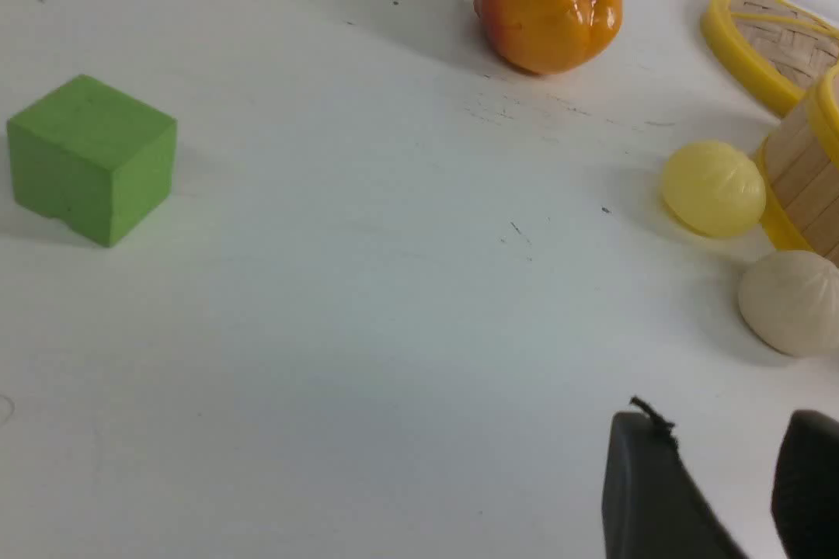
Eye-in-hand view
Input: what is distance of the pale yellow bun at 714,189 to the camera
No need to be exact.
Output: approximately 0.35 metres
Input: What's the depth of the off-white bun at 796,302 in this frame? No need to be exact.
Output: approximately 0.31 metres
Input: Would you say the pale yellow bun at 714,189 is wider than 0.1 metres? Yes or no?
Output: no
